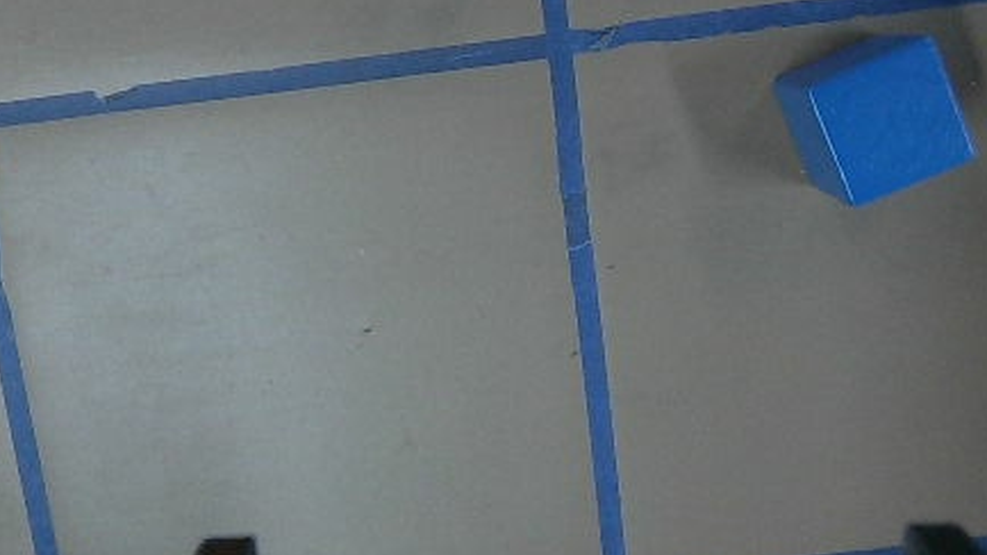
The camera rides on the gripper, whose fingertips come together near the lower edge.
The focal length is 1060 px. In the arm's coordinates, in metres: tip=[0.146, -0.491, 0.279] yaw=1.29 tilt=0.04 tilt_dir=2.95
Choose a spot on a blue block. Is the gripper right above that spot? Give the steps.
Blue block: at (872, 114)
Going straight down, the gripper lands at: (529, 260)
Offset right in the image ≈ 0.124 m
Offset up in the image ≈ 0.060 m
Image right, in the arm's axes = (cos(yaw), sin(yaw)) = (cos(1.29), sin(1.29)) = (0.277, 0.961)
Image up, in the arm's axes = (-sin(yaw), cos(yaw)) = (-0.961, 0.277)
Move = offset right × image right + offset up × image up = 0.124 × (0.277, 0.961) + 0.060 × (-0.961, 0.277) = (-0.023, 0.136) m
Goal = tip + move = (0.146, -0.491) + (-0.023, 0.136) = (0.123, -0.355) m
Distance to move = √((-0.023)² + 0.136²) = 0.138 m
Lined up (within 0.02 m)? 0.138 ≥ 0.02, so no
